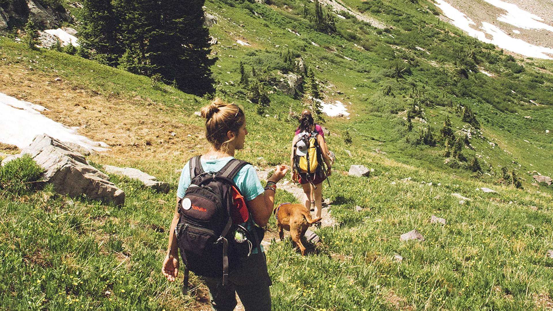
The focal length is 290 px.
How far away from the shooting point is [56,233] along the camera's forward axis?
3516mm

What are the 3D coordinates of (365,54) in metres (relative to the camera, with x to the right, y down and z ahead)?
(18.31, -20.74, 58.69)

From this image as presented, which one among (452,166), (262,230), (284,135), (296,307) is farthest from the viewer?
(452,166)

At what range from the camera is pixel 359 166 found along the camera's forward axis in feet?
38.8

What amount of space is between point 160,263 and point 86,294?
0.96 metres

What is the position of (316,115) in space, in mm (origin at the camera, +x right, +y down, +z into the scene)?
(3750, -3804, 27047)

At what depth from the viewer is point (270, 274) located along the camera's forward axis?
417cm

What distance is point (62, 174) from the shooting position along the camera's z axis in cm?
461

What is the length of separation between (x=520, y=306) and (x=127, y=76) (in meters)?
20.8

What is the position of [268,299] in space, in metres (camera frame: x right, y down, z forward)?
(-0.07, 1.27, 2.52)

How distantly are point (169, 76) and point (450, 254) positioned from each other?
20.5m

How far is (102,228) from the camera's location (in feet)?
13.8

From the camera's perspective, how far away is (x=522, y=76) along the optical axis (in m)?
65.1

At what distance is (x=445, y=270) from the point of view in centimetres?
449

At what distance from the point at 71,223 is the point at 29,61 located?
1669cm

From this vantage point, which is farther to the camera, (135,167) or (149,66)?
(149,66)

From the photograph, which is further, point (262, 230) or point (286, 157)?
point (286, 157)

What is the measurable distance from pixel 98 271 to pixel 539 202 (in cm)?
1532

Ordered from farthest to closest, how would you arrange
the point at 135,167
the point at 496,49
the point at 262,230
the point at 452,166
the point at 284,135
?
the point at 496,49
the point at 452,166
the point at 284,135
the point at 135,167
the point at 262,230

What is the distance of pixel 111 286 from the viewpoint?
10.6 feet

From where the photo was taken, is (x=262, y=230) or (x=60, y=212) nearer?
(x=262, y=230)

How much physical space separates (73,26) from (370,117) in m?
33.2

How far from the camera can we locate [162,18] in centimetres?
2061
